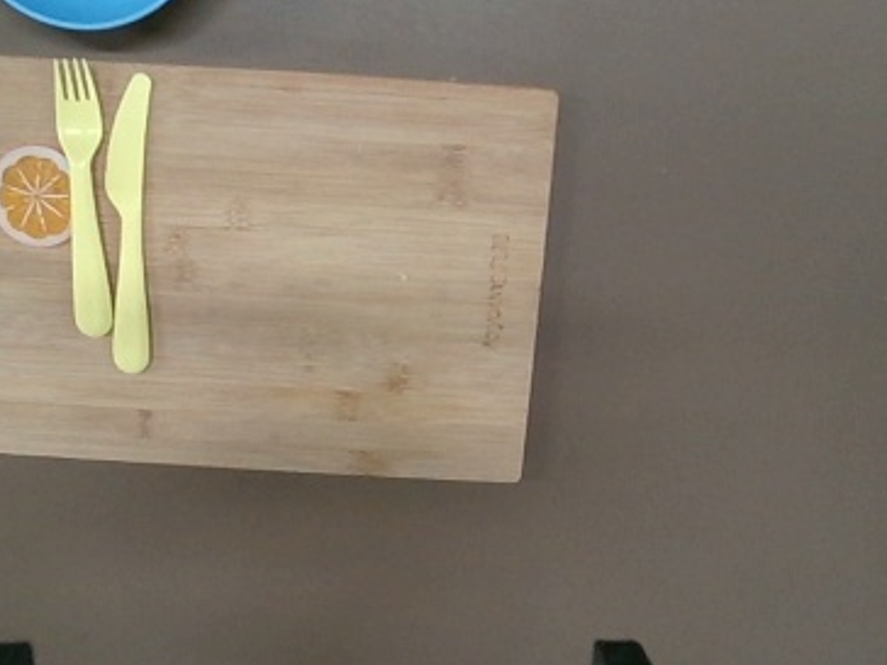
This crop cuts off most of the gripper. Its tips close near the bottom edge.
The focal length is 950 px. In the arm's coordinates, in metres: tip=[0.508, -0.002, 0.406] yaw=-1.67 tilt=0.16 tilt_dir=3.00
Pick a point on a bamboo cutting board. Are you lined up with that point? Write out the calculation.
Bamboo cutting board: pixel (349, 222)
Where the gripper would land: (361, 241)
Offset right in the picture ≈ -0.007 m
Offset up in the picture ≈ 0.011 m
Picture right, in the arm's axes = (cos(yaw), sin(yaw)) = (cos(-1.67), sin(-1.67)) = (-0.099, -0.995)
Picture up, in the arm's axes = (-sin(yaw), cos(yaw)) = (0.995, -0.099)
Move = offset right * picture right + offset up * picture up = -0.007 * (-0.099, -0.995) + 0.011 * (0.995, -0.099) = (0.012, 0.006) m
New position = tip + move = (0.508, -0.002) + (0.012, 0.006) = (0.520, 0.004) m
Distance to move = sqrt(0.012^2 + 0.006^2) = 0.013 m
Lined up (within 0.02 m)? 0.013 < 0.02, so yes
